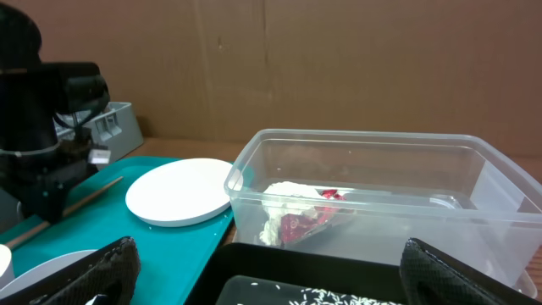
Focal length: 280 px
Operator: How far should the end effector advance along its axis to be level with the white plate @ (178, 197) in centimeters?
Robot: 30 cm
Operator: how far is the hand from the teal tray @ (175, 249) at the finger tips
Measure in centimeters.
Robot: 30 cm
Operator: In this picture, the white plate @ (178, 197) is left of the gripper or right?
Robot: left
